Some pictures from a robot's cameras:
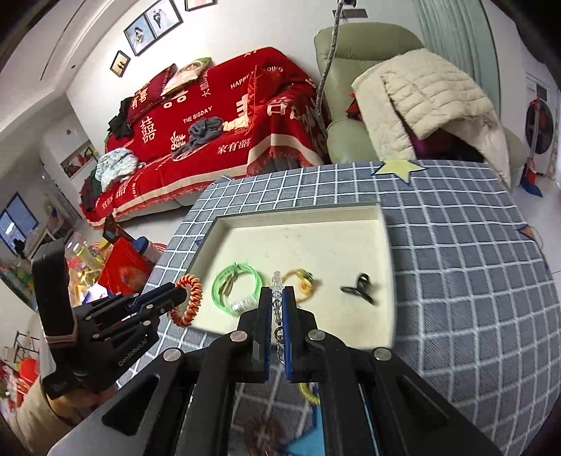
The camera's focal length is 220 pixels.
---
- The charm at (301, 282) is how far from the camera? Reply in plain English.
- The charm at (301, 282) lies at roughly 27.6 centimetres from the camera.
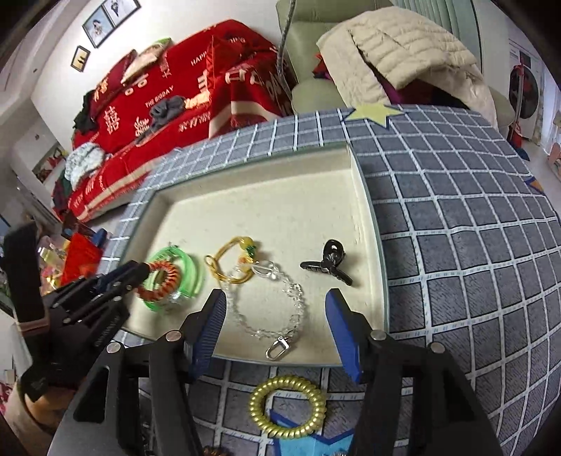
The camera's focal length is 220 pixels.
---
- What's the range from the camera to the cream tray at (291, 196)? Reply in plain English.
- As far as I can tell, the cream tray at (291, 196) is 23.8 centimetres from the camera.
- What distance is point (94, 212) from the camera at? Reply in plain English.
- Point (94, 212) has a depth from the camera of 143.3 centimetres.
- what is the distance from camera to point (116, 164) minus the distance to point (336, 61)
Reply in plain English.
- Seen from the camera, point (116, 164) lies further off than point (336, 61) by about 66.6 centimetres.
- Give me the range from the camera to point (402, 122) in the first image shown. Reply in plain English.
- Looking through the camera, point (402, 122) in the first image shown is about 49.7 centimetres away.
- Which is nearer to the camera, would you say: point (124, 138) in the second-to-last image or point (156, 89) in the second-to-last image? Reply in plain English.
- Checking point (124, 138) in the second-to-last image against point (156, 89) in the second-to-last image, the one with less depth is point (156, 89) in the second-to-last image.
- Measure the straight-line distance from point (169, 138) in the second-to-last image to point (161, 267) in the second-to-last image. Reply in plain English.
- The vector from point (169, 138) in the second-to-last image to point (161, 267) in the second-to-last image has a length of 172.4 centimetres.
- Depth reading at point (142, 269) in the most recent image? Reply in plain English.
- The distance between the lens and point (142, 269) in the most recent image is 17.8 centimetres.
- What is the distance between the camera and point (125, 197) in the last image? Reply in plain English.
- The camera is separated from point (125, 197) in the last image by 130.4 centimetres.
